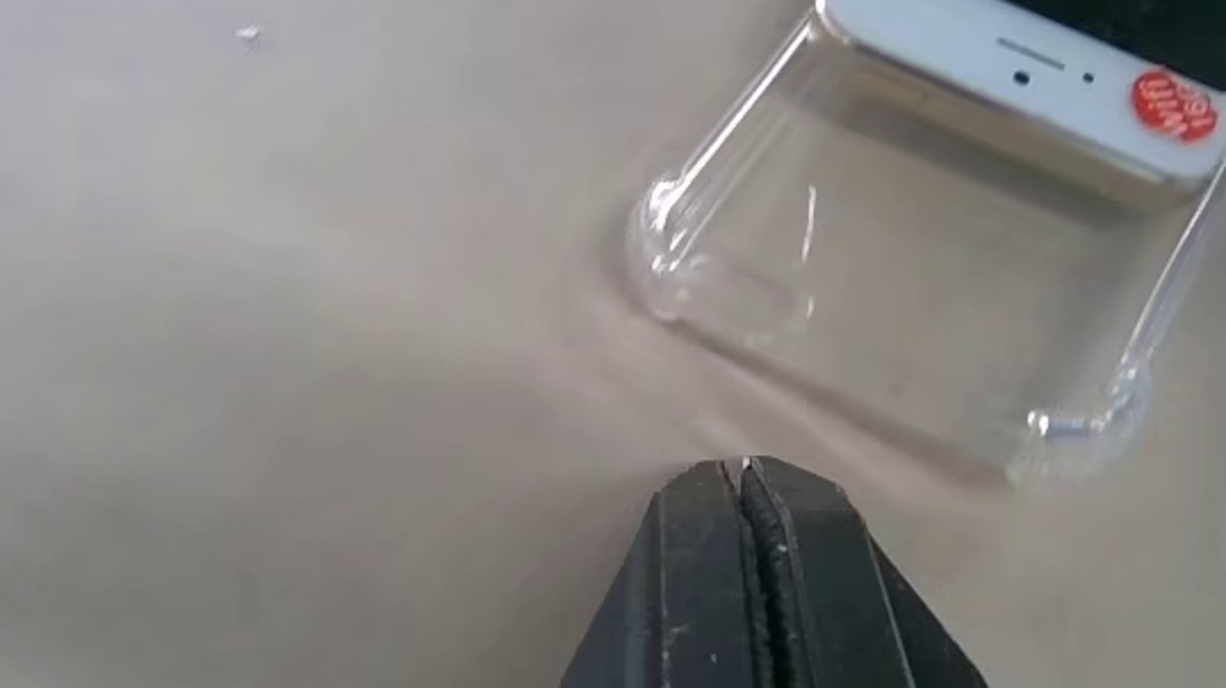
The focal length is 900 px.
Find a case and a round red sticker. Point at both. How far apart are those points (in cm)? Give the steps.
Case: pixel (962, 301), depth ~ 11.4 cm
Round red sticker: pixel (1179, 112), depth ~ 10.9 cm
Offset across the image ~ 3.4 cm
Depth offset = 11.4 - 10.9 = 0.5 cm
Total distance = sqrt(offset across the image**2 + depth offset**2) = sqrt(3.4**2 + 0.5**2) = 3.4 cm
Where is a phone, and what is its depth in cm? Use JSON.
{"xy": [1083, 39], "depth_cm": 11.2}
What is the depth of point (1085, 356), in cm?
11.2
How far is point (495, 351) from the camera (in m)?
0.111
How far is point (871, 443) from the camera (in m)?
0.107
